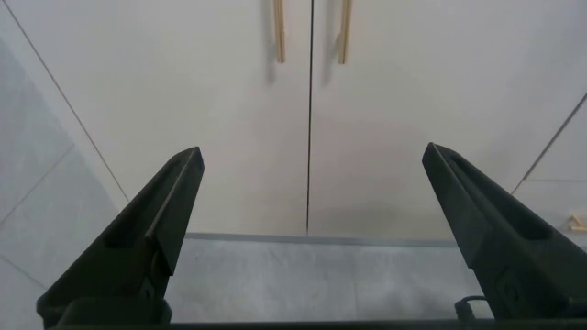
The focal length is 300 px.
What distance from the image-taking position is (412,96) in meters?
0.440

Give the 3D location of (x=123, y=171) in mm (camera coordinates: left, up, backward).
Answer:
(340, -5, -597)

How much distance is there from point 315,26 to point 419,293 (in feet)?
2.220

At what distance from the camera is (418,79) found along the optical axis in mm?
419

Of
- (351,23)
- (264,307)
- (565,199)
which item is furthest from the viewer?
(264,307)

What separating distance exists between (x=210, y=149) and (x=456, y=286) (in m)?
0.689

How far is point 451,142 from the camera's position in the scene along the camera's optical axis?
49.8 centimetres

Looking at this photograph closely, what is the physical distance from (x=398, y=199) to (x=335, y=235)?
0.608 ft

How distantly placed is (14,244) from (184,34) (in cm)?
41.0

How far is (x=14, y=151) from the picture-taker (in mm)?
441

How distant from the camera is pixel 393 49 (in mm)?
392

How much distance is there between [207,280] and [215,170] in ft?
1.185

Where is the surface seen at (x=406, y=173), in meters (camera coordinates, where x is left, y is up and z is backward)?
(-0.214, -0.008, -0.554)

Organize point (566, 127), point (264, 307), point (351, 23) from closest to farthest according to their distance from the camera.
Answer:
1. point (351, 23)
2. point (566, 127)
3. point (264, 307)

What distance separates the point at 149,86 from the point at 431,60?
0.412 m

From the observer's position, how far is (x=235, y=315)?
717 mm

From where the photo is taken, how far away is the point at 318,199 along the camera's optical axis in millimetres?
625

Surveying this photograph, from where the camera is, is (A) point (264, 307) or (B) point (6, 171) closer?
(B) point (6, 171)

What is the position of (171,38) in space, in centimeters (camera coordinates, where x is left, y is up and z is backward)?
(16.3, 17.6, -39.7)

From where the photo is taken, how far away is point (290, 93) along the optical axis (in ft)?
1.473

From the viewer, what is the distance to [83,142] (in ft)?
1.784

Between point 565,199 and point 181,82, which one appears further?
point 565,199
